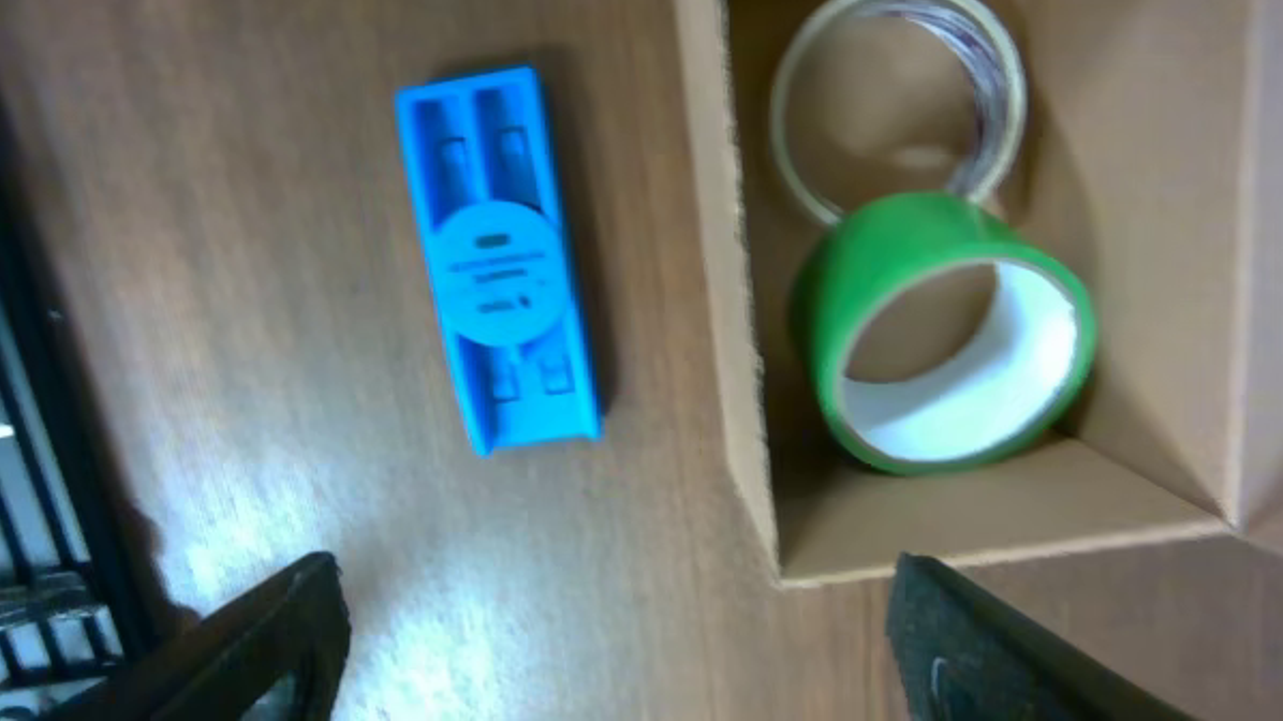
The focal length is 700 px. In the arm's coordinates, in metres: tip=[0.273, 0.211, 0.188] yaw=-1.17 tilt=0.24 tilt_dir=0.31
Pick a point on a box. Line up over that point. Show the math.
Box: at (1157, 192)
Going straight down, the gripper lands at: (615, 327)
Gap right in the image ≈ 0.165 m
Gap up in the image ≈ 0.056 m
Image right, in the arm's axes = (cos(yaw), sin(yaw)) = (cos(-1.17), sin(-1.17)) = (0.390, -0.921)
Image up, in the arm's axes = (-sin(yaw), cos(yaw)) = (0.921, 0.390)
Move = gap right × image right + gap up × image up = 0.165 × (0.390, -0.921) + 0.056 × (0.921, 0.390) = (0.116, -0.130) m
New position = tip + move = (0.273, 0.211) + (0.116, -0.130) = (0.389, 0.081) m
Distance to move = √(0.116² + (-0.130)²) = 0.174 m
Lined up before the move (within 0.02 m)? 0.174 ≥ 0.02, so no
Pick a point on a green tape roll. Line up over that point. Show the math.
Green tape roll: at (942, 421)
Going straight down, the gripper lands at: (615, 327)
Gap right in the image ≈ 0.125 m
Gap up in the image ≈ -0.029 m
Image right, in the arm's axes = (cos(yaw), sin(yaw)) = (cos(-1.17), sin(-1.17)) = (0.390, -0.921)
Image up, in the arm's axes = (-sin(yaw), cos(yaw)) = (0.921, 0.390)
Move = gap right × image right + gap up × image up = 0.125 × (0.390, -0.921) + (-0.029) × (0.921, 0.390) = (0.022, -0.126) m
New position = tip + move = (0.273, 0.211) + (0.022, -0.126) = (0.295, 0.085) m
Distance to move = √(0.022² + (-0.126)²) = 0.128 m
Lined up before the move (within 0.02 m)? 0.128 ≥ 0.02, so no
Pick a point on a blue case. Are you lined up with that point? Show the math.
Blue case: at (470, 119)
Going straight down, the gripper lands at: (615, 327)
Gap right in the image ≈ -0.055 m
Gap up in the image ≈ 0.082 m
Image right, in the arm's axes = (cos(yaw), sin(yaw)) = (cos(-1.17), sin(-1.17)) = (0.390, -0.921)
Image up, in the arm's axes = (-sin(yaw), cos(yaw)) = (0.921, 0.390)
Move = gap right × image right + gap up × image up = -0.055 × (0.390, -0.921) + 0.082 × (0.921, 0.390) = (0.054, 0.083) m
New position = tip + move = (0.273, 0.211) + (0.054, 0.083) = (0.327, 0.294) m
Distance to move = √(0.054² + 0.083²) = 0.099 m
Lined up (within 0.02 m)? 0.099 ≥ 0.02, so no
